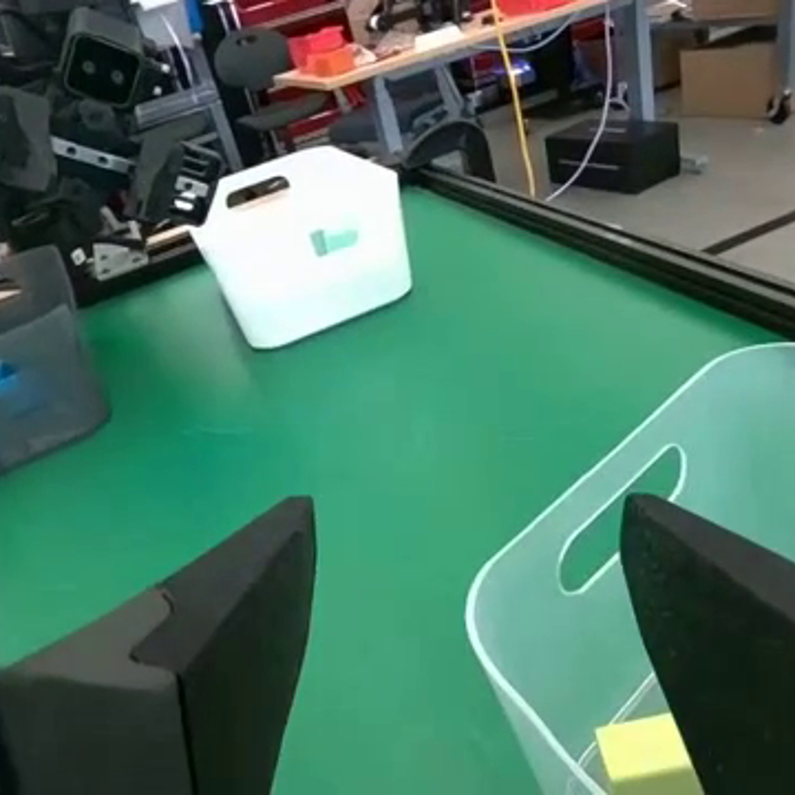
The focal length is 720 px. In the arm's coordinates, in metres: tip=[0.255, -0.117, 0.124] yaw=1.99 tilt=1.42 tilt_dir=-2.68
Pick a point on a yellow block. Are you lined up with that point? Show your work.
Yellow block: at (641, 743)
Spot straight below the gripper: (516, 737)
Error right in the image ≈ 0.029 m
Error up in the image ≈ 0.032 m
Image right, in the arm's axes = (cos(yaw), sin(yaw)) = (cos(1.99), sin(1.99)) = (-0.407, 0.913)
Image up, in the arm's axes = (-sin(yaw), cos(yaw)) = (-0.913, -0.407)
Move = error right · image right + error up · image up = 0.029 · (-0.407, 0.913) + 0.032 · (-0.913, -0.407) = (-0.041, 0.013) m
Goal = tip + move = (0.255, -0.117) + (-0.041, 0.013) = (0.214, -0.104) m
Length of the move = √((-0.041)² + 0.013²) = 0.043 m
Lined up (within 0.02 m)? 0.043 ≥ 0.02, so no
